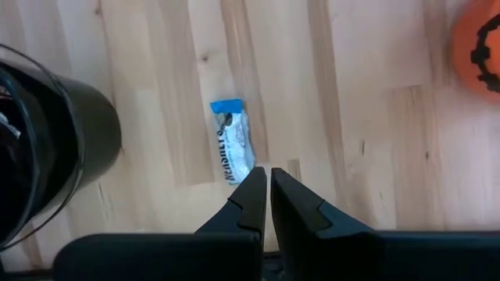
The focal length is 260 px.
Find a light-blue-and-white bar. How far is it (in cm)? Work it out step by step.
Location: (233, 144)
Opposite edges: (218, 144), (249, 138)
Size in the image = √((249 - 218)² + (144 - 138)²) = 32 px
True size ≈ 3.1 cm
Depth = focal length · true size / size in the image = 260 · 3.1 / 32 = 25.2 cm
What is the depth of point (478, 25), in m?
0.180
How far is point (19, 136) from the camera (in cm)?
21.4
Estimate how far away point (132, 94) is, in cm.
26.0
